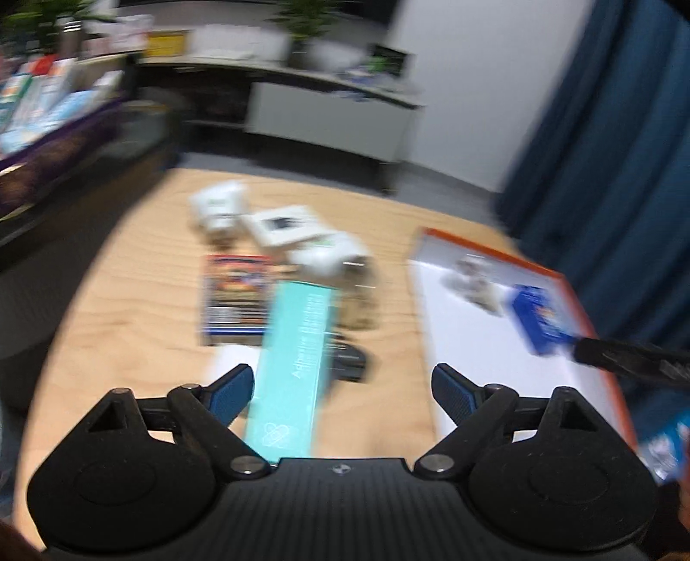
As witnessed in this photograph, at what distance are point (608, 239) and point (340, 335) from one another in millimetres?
1330

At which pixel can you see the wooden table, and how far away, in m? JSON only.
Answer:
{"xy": [129, 337], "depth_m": 0.216}

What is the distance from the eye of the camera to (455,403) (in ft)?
0.377

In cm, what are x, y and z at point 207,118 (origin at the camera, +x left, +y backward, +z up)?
(57.1, -112.4, 74.6)

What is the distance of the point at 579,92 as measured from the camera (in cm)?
98.0

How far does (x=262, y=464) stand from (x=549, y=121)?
5.968 ft

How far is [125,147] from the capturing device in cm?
30.8

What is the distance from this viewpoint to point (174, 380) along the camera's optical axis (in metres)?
0.206

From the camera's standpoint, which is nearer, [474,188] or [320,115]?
[320,115]

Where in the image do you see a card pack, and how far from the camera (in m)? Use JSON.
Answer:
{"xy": [235, 297], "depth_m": 0.252}

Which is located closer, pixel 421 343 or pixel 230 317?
pixel 230 317

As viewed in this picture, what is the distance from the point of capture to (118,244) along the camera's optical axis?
27.8cm

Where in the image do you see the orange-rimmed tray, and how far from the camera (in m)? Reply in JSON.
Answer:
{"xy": [474, 345], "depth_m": 0.312}

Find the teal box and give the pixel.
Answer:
(293, 370)

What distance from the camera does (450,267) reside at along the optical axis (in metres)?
0.390

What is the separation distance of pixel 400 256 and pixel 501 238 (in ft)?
0.875

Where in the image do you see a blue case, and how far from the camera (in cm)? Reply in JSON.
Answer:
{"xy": [538, 317], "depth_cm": 32.7}

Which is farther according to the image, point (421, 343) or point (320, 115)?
point (320, 115)

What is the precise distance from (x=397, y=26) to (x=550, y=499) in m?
1.689

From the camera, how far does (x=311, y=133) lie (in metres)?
1.127

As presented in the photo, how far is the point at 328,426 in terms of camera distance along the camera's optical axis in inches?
8.58

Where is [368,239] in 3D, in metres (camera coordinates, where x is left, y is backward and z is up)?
(-0.032, -0.396, 0.069)
